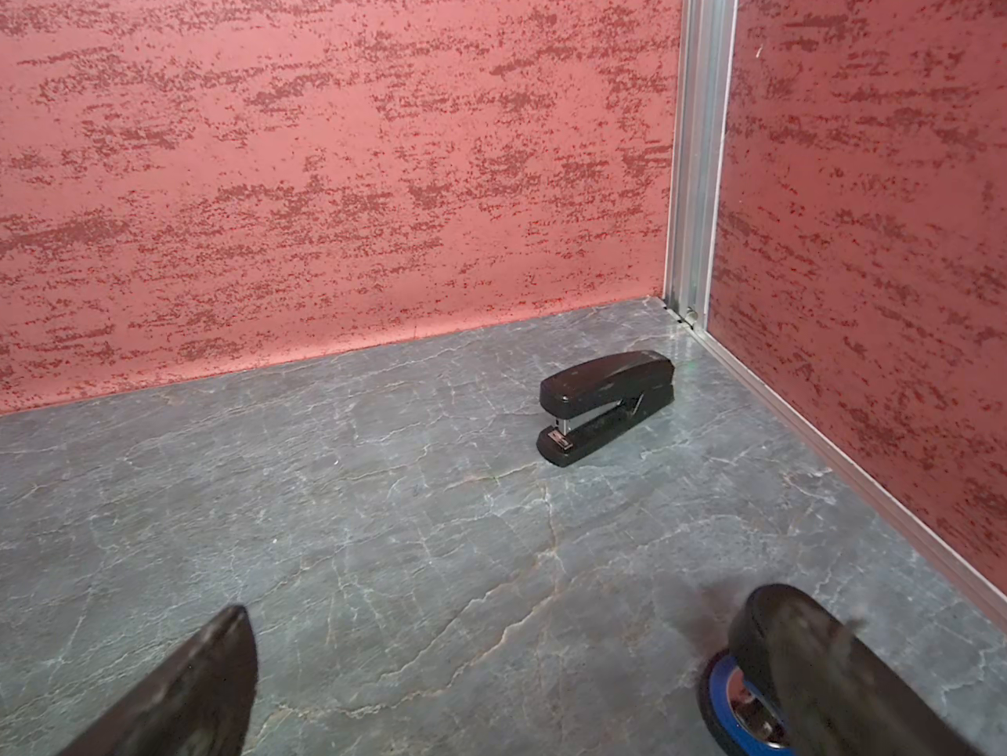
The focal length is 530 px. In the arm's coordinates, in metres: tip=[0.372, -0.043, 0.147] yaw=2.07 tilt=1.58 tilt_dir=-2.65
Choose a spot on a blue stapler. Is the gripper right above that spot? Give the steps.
Blue stapler: at (731, 702)
Spot straight below the gripper: below the picture
Offset right in the picture ~ 0.072 m
Offset up in the picture ~ 0.061 m
Picture right, in the arm's axes = (cos(yaw), sin(yaw)) = (cos(2.07), sin(2.07)) = (-0.479, 0.878)
Picture up, in the arm's axes = (-sin(yaw), cos(yaw)) = (-0.878, -0.479)
Move = offset right * picture right + offset up * picture up = 0.072 * (-0.479, 0.878) + 0.061 * (-0.878, -0.479) = (-0.088, 0.034) m
Goal = tip + move = (0.372, -0.043) + (-0.088, 0.034) = (0.284, -0.009) m
Distance to move = sqrt((-0.088)**2 + 0.034**2) = 0.094 m
Lined up (within 0.02 m)? 0.094 >= 0.02, so no
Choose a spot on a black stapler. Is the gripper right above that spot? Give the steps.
Black stapler: at (608, 403)
Spot straight below the gripper: below the picture
Offset right in the picture ~ 0.054 m
Offset up in the picture ~ 0.226 m
Picture right, in the arm's axes = (cos(yaw), sin(yaw)) = (cos(2.07), sin(2.07)) = (-0.479, 0.878)
Picture up, in the arm's axes = (-sin(yaw), cos(yaw)) = (-0.878, -0.479)
Move = offset right * picture right + offset up * picture up = 0.054 * (-0.479, 0.878) + 0.226 * (-0.878, -0.479) = (-0.224, -0.061) m
Goal = tip + move = (0.372, -0.043) + (-0.224, -0.061) = (0.148, -0.104) m
Distance to move = sqrt((-0.224)**2 + (-0.061)**2) = 0.232 m
Lined up (within 0.02 m)? 0.232 >= 0.02, so no
